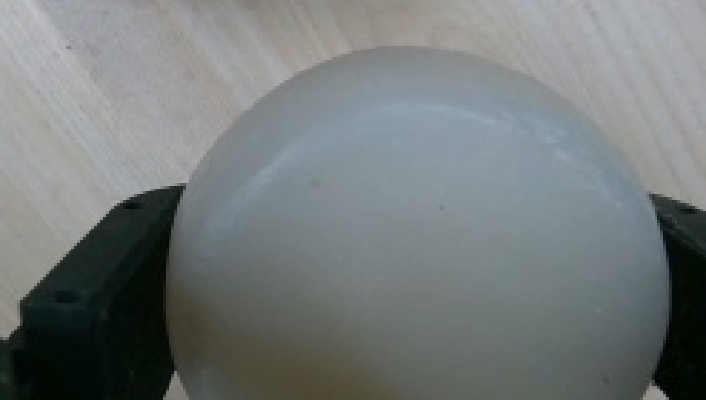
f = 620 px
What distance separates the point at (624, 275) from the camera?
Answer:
7.5 cm.
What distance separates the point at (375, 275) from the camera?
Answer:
7.3 cm.
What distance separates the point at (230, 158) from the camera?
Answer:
7.5 cm.
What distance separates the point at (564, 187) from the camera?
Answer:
7.1 cm.
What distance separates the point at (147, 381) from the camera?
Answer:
7.9 cm.
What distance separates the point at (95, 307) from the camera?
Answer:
6.5 cm.
